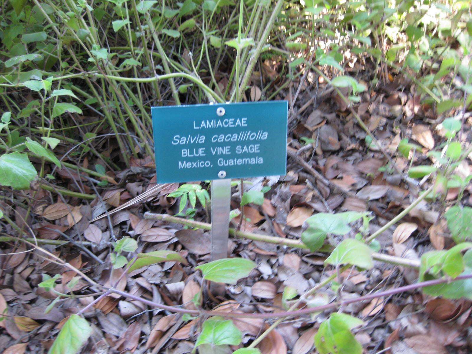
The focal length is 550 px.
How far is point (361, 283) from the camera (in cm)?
72.3
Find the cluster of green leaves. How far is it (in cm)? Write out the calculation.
Pixel: (190, 195)
Edge pixels: (167, 196), (209, 195)
Size in pixels = sqrt((209 - 167)**2 + (196 - 195)**2) = 42 px
True size ~ 5.4 cm
Depth = focal length * true size / size in pixels = 550 * 5.4 / 42 = 70.7 cm
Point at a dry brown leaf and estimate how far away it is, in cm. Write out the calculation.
Pixel: (157, 235)
Edge pixels: (141, 235), (174, 234)
Size in pixels = sqrt((174 - 141)**2 + (235 - 234)**2) = 33 px
True size ~ 4.7 cm
Depth = focal length * true size / size in pixels = 550 * 4.7 / 33 = 78.3 cm
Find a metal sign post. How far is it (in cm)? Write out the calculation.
Pixel: (220, 217)
Edge pixels: (217, 259), (222, 171)
Size in pixels = sqrt((222 - 217)**2 + (259 - 171)**2) = 88 px
True size ~ 10.8 cm
Depth = focal length * true size / size in pixels = 550 * 10.8 / 88 = 67.5 cm
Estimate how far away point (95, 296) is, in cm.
72.9
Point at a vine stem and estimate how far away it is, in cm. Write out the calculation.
Pixel: (274, 239)
Edge pixels: (144, 215), (417, 264)
Size in pixels = sqrt((417 - 144)**2 + (264 - 215)**2) = 277 px
True size ~ 36.8 cm
Depth = focal length * true size / size in pixels = 550 * 36.8 / 277 = 73.1 cm
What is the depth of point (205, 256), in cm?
76.8
